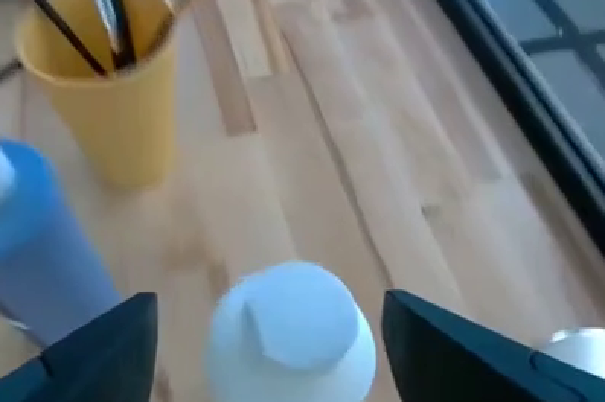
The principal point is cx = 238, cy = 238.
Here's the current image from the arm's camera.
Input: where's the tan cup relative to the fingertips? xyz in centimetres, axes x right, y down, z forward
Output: (-7.3, -8.3, 14.4)
